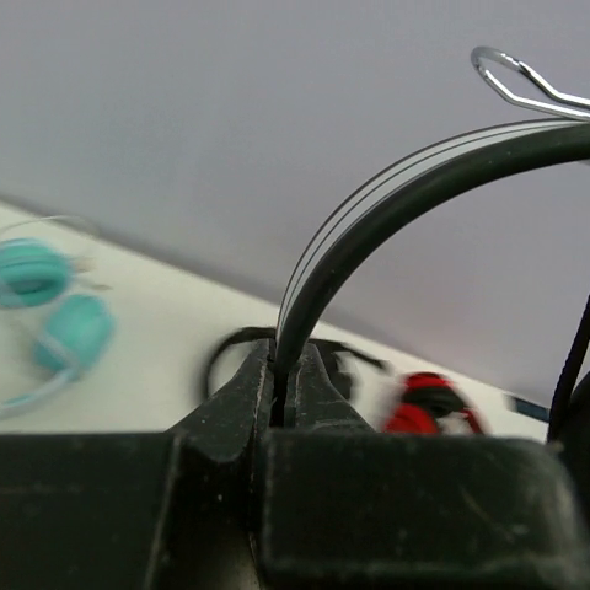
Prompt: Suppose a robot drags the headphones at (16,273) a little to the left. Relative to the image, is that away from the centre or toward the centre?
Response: away from the centre

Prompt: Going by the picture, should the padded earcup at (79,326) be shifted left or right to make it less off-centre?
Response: right

